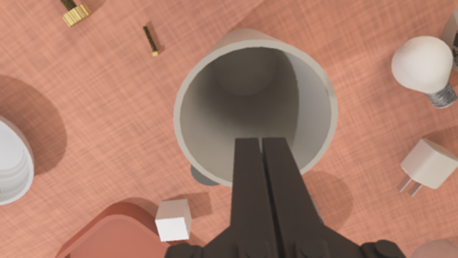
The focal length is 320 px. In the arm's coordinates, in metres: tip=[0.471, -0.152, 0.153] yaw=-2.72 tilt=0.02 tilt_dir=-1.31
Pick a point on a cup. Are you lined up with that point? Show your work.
Cup: at (253, 103)
Going straight down, the gripper lands at: (243, 65)
Offset right in the picture ≈ 0.007 m
Offset up in the picture ≈ -0.025 m
Picture right, in the arm's axes = (cos(yaw), sin(yaw)) = (cos(-2.72), sin(-2.72)) = (-0.912, -0.409)
Picture up, in the arm's axes = (-sin(yaw), cos(yaw)) = (0.409, -0.912)
Move = offset right · picture right + offset up · picture up = 0.007 · (-0.912, -0.409) + (-0.025) · (0.409, -0.912) = (-0.017, 0.020) m
Goal = tip + move = (0.471, -0.152) + (-0.017, 0.020) = (0.454, -0.132) m
Distance to move = √((-0.017)² + 0.020²) = 0.026 m
Lined up (within 0.02 m)? 0.026 ≥ 0.02, so no
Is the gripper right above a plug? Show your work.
Plug: at (427, 166)
Going straight down, the gripper lands at: (243, 65)
Offset right in the picture ≈ 0.150 m
Offset up in the picture ≈ -0.081 m
Picture right, in the arm's axes = (cos(yaw), sin(yaw)) = (cos(-2.72), sin(-2.72)) = (-0.912, -0.409)
Picture up, in the arm's axes = (-sin(yaw), cos(yaw)) = (0.409, -0.912)
Move = offset right · picture right + offset up · picture up = 0.150 · (-0.912, -0.409) + (-0.081) · (0.409, -0.912) = (-0.170, 0.013) m
Goal = tip + move = (0.471, -0.152) + (-0.170, 0.013) = (0.301, -0.139) m
Distance to move = √((-0.170)² + 0.013²) = 0.170 m
Lined up (within 0.02 m)? 0.170 ≥ 0.02, so no
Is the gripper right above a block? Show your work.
Block: at (174, 220)
Going straight down, the gripper lands at: (243, 65)
Offset right in the picture ≈ -0.062 m
Offset up in the picture ≈ -0.132 m
Picture right, in the arm's axes = (cos(yaw), sin(yaw)) = (cos(-2.72), sin(-2.72)) = (-0.912, -0.409)
Picture up, in the arm's axes = (-sin(yaw), cos(yaw)) = (0.409, -0.912)
Move = offset right · picture right + offset up · picture up = -0.062 · (-0.912, -0.409) + (-0.132) · (0.409, -0.912) = (0.003, 0.146) m
Goal = tip + move = (0.471, -0.152) + (0.003, 0.146) = (0.474, -0.006) m
Distance to move = √(0.003² + 0.146²) = 0.146 m
Lined up (within 0.02 m)? 0.146 ≥ 0.02, so no
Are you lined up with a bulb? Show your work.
Bulb: at (426, 69)
Going straight down, the gripper lands at: (243, 65)
Offset right in the picture ≈ 0.122 m
Offset up in the picture ≈ 0.005 m
Picture right, in the arm's axes = (cos(yaw), sin(yaw)) = (cos(-2.72), sin(-2.72)) = (-0.912, -0.409)
Picture up, in the arm's axes = (-sin(yaw), cos(yaw)) = (0.409, -0.912)
Move = offset right · picture right + offset up · picture up = 0.122 · (-0.912, -0.409) + 0.005 · (0.409, -0.912) = (-0.109, -0.054) m
Goal = tip + move = (0.471, -0.152) + (-0.109, -0.054) = (0.362, -0.206) m
Distance to move = √((-0.109)² + (-0.054)²) = 0.122 m
Lined up (within 0.02 m)? 0.122 ≥ 0.02, so no
